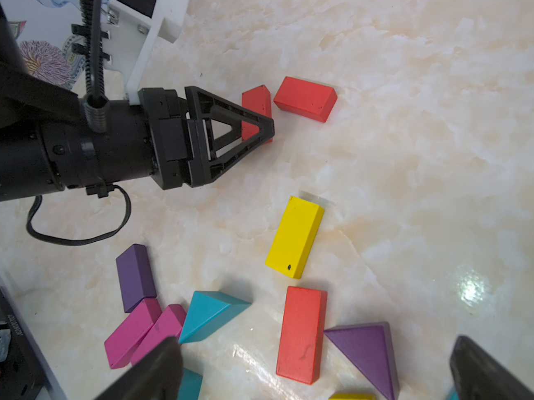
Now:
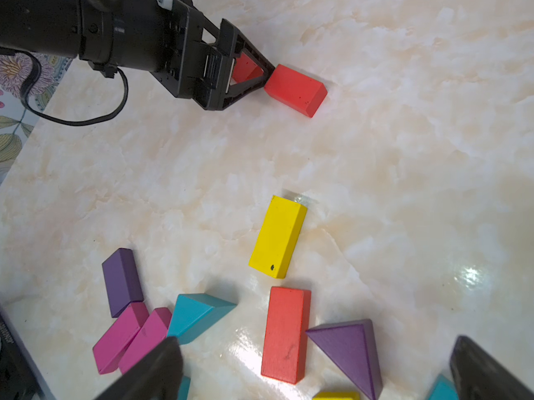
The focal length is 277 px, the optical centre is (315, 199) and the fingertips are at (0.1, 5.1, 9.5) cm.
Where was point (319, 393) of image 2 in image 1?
[335, 394]
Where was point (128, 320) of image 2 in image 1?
[141, 315]
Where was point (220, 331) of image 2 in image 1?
[234, 330]
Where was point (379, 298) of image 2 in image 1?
[397, 301]
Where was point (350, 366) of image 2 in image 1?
[369, 368]
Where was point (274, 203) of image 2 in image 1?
[292, 204]
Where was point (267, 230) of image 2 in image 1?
[284, 231]
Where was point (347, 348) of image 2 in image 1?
[365, 350]
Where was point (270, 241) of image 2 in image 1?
[287, 241]
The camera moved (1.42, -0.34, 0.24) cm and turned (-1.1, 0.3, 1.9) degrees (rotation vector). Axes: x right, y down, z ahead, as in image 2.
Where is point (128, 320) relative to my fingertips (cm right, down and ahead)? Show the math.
Same point in image 1: (141, 315)
Lens distortion: small
Corrected for the turn = (141, 315) rotated by (1.1, -0.3, -1.9) degrees = (144, 315)
Shift in x = 144 - 128 = 16 px
Pixels from centre = 144 - 315 = -171 px
Depth = (focal length * move right - pixels from centre * move ahead) / shift = (277 * 1.42 - (-171) * 0.24) / 16 = (393.34 - (-41.04)) / 16 = 434.38 / 16 = 27.1 cm
Right of the camera ~ -18.3 cm
Down from the camera ~ 11.1 cm
Offset = (right, down, depth) - fingertips = (-18.3, 11.1, 27.1) - (0.1, 5.1, 9.5) = (-18.4, 6.0, 17.6) cm
Between the fingers? no
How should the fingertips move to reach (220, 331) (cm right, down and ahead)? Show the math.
Same point in image 1: (234, 330)
Lens distortion: small
Corrected for the turn = (234, 330) rotated by (1.1, -0.3, -1.9) degrees = (237, 326)
Shift in x = 237 - 220 = 17 px
Pixels from centre = 237 - 315 = -78 px
Depth = (focal length * move right - pixels from centre * move ahead) / shift = (277 * 1.42 - (-78) * 0.24) / 17 = (393.34 - (-18.72)) / 17 = 412.06 / 17 = 24.2 cm
Right of the camera ~ -8.3 cm
Down from the camera ~ 10.9 cm
Offset = (right, down, depth) - fingertips = (-8.3, 10.9, 24.2) - (0.1, 5.1, 9.5) = (-8.4, 5.8, 14.7) cm
Between the fingers? no
